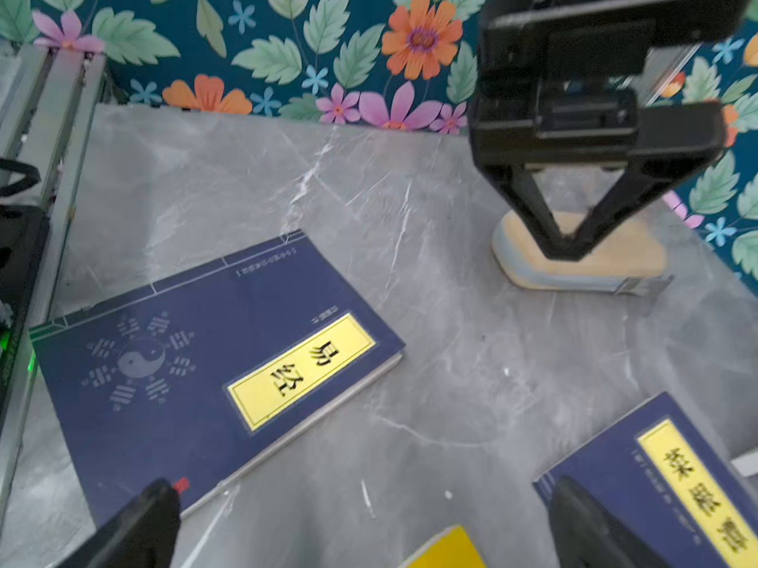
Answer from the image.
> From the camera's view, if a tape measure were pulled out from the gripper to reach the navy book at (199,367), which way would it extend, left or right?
left
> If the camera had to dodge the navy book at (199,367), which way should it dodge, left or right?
right
